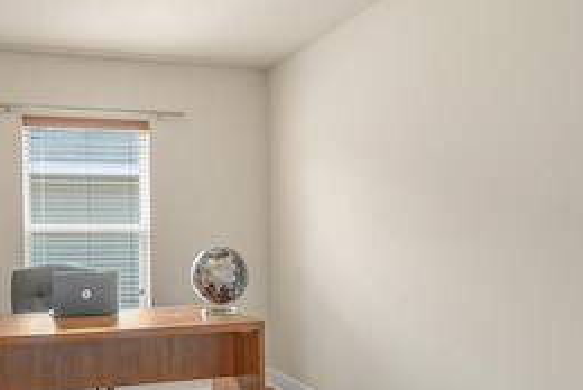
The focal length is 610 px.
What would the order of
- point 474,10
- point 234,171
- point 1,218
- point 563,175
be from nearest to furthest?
point 563,175 < point 474,10 < point 1,218 < point 234,171

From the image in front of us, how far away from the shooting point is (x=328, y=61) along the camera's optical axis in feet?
12.9

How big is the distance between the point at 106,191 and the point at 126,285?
2.27 ft

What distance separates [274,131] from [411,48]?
1620 mm

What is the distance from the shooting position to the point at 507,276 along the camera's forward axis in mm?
2585

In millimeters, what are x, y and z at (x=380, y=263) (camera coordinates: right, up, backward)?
(456, -383, -3386)

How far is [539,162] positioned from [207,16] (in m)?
2.02

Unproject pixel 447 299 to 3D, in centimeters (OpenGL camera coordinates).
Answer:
(69, -49, -290)

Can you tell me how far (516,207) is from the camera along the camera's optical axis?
8.40ft

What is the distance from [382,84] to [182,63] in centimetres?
169

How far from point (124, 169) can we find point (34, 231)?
0.77 meters

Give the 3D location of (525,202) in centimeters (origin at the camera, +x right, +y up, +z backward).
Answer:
(89, -4, -252)

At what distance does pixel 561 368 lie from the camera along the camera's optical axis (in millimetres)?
2356

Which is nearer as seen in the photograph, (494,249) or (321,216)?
(494,249)

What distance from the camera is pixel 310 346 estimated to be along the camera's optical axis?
4.05 m

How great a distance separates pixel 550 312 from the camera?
7.89 ft

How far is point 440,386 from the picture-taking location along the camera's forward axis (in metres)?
2.91

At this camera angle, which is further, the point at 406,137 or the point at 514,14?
the point at 406,137

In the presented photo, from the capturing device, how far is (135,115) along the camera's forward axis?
4.29 meters

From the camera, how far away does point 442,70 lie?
117 inches

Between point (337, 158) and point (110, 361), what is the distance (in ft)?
6.05

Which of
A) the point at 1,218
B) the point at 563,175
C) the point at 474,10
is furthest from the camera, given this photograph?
the point at 1,218

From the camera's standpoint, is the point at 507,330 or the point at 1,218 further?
the point at 1,218
